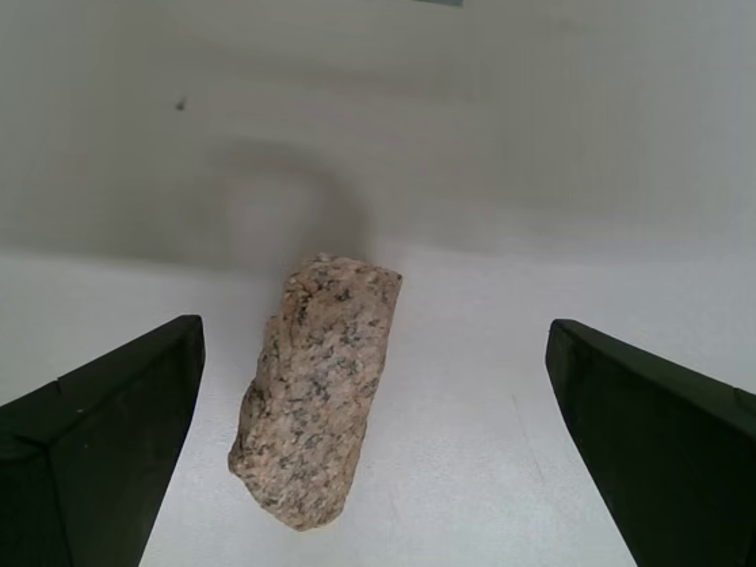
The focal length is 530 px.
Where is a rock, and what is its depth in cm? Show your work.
Position in the image: (305, 407)
Endpoints: (277, 517), (347, 259)
Size in pixels = sqrt((347 - 277)^2 + (517 - 259)^2) = 267 px
Real size: about 5.5 cm
Distance from the camera = focal length * real size / size in pixels = 530 * 5.5 / 267 = 10.9 cm
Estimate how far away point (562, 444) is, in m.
0.14
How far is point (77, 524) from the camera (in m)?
0.06
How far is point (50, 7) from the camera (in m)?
0.12
